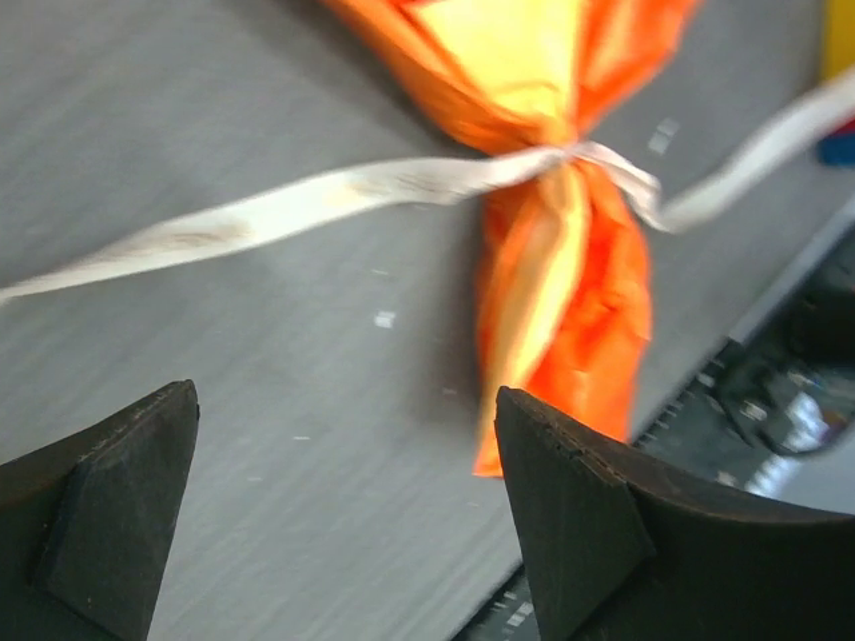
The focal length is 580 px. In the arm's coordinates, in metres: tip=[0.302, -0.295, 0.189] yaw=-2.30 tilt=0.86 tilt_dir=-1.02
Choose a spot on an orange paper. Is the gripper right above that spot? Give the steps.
Orange paper: pixel (517, 70)
Spot straight below the gripper: (245, 336)
Gap right in the image ≈ 0.124 m
Gap up in the image ≈ 0.133 m
Image right, in the arm's axes = (cos(yaw), sin(yaw)) = (cos(-2.30), sin(-2.30)) = (-0.666, -0.746)
Image up, in the arm's axes = (-sin(yaw), cos(yaw)) = (0.746, -0.666)
Move = gap right × image right + gap up × image up = 0.124 × (-0.666, -0.746) + 0.133 × (0.746, -0.666) = (0.017, -0.181) m
New position = tip + move = (0.302, -0.295) + (0.017, -0.181) = (0.319, -0.476) m
Length of the move = √(0.017² + (-0.181)²) = 0.182 m
Lined up (within 0.02 m)? 0.182 ≥ 0.02, so no
